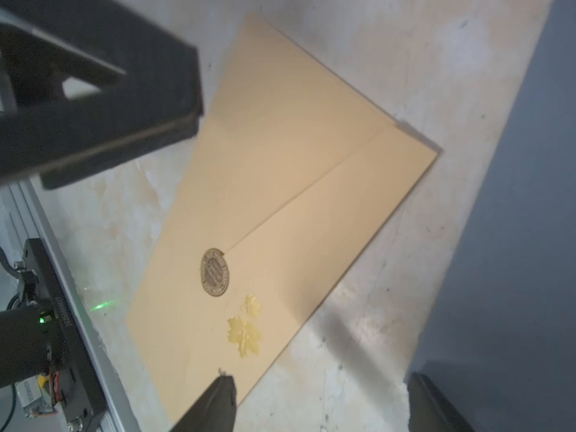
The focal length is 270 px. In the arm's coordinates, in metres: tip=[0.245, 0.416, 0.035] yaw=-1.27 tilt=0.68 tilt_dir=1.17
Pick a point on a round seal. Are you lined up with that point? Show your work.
Round seal: at (214, 272)
Going straight down, the gripper lands at: (347, 359)
Error right in the image ~ -0.081 m
Error up in the image ~ 0.024 m
Image right, in the arm's axes = (cos(yaw), sin(yaw)) = (cos(-1.27), sin(-1.27)) = (0.296, -0.955)
Image up, in the arm's axes = (-sin(yaw), cos(yaw)) = (0.955, 0.296)
Move = error right * image right + error up * image up = -0.081 * (0.296, -0.955) + 0.024 * (0.955, 0.296) = (-0.001, 0.084) m
Target = tip + move = (0.245, 0.416) + (-0.001, 0.084) = (0.244, 0.500) m
Distance to move = sqrt((-0.001)**2 + 0.084**2) = 0.084 m
Lined up (within 0.02 m)? 0.084 >= 0.02, so no
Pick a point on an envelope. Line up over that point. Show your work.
Envelope: at (305, 167)
Going straight down, the gripper lands at: (347, 359)
Error right in the image ~ -0.019 m
Error up in the image ~ 0.073 m
Image right, in the arm's axes = (cos(yaw), sin(yaw)) = (cos(-1.27), sin(-1.27)) = (0.296, -0.955)
Image up, in the arm's axes = (-sin(yaw), cos(yaw)) = (0.955, 0.296)
Move = error right * image right + error up * image up = -0.019 * (0.296, -0.955) + 0.073 * (0.955, 0.296) = (0.064, 0.040) m
Target = tip + move = (0.245, 0.416) + (0.064, 0.040) = (0.309, 0.456) m
Distance to move = sqrt(0.064**2 + 0.040**2) = 0.075 m
Already lined up (within 0.02 m)? 0.075 >= 0.02, so no
